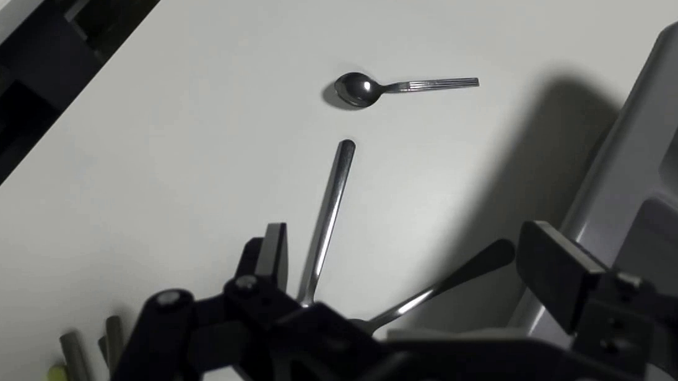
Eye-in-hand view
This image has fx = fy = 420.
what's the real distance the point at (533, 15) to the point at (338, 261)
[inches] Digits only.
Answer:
11.6
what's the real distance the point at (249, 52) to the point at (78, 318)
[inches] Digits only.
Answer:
9.5
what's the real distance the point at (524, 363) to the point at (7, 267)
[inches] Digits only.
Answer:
13.4
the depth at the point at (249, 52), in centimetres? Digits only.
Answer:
35.0
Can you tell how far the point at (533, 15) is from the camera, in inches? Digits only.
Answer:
16.0
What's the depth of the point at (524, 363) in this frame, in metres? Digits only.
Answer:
0.084
